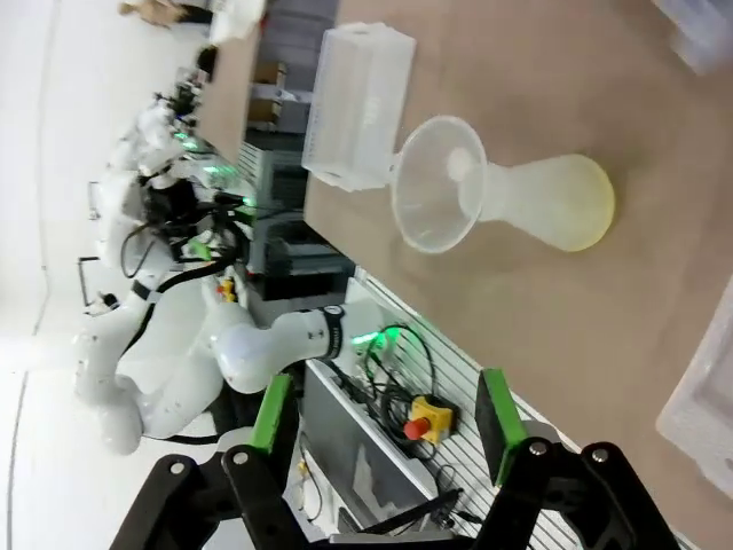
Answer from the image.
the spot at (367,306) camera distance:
97.6cm
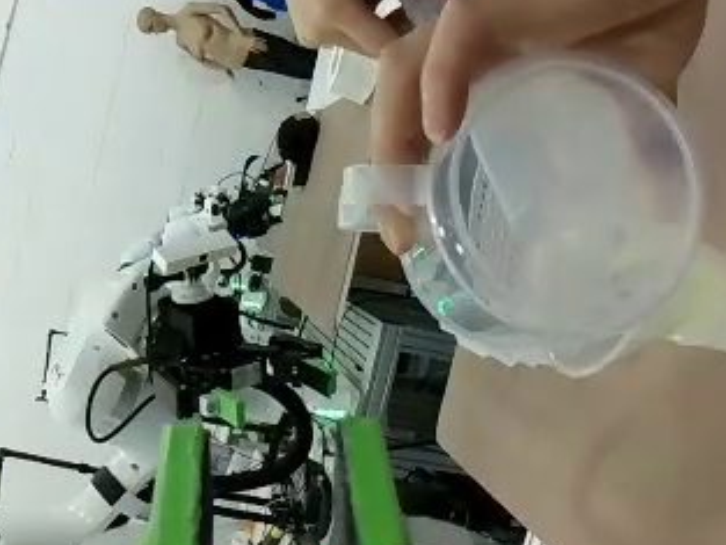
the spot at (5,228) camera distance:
386.1cm
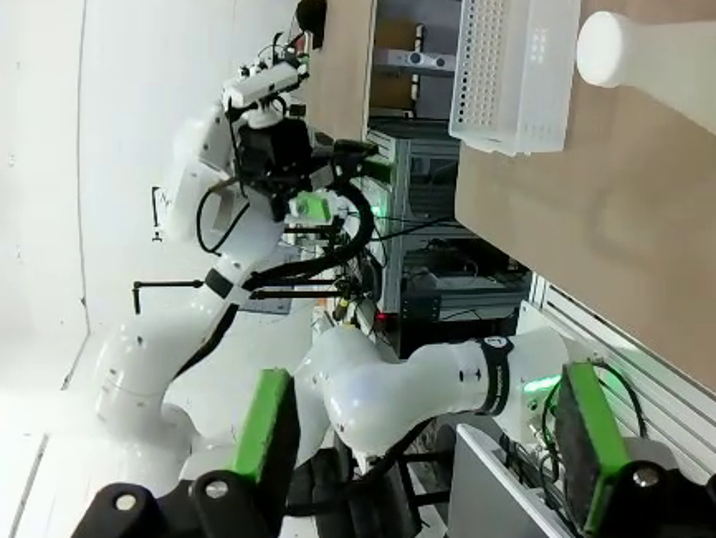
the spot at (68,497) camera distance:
276.9cm
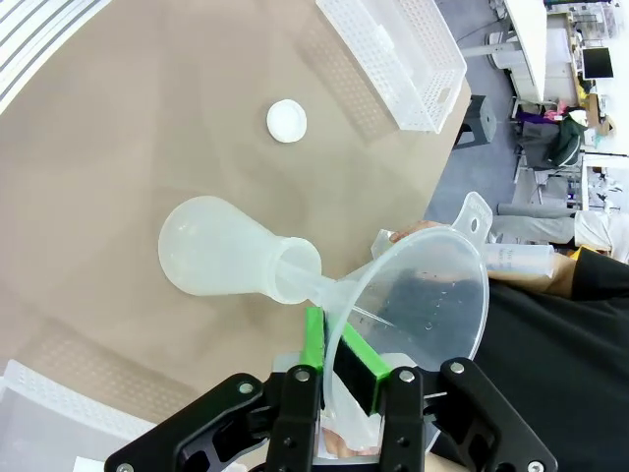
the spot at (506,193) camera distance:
320.8cm
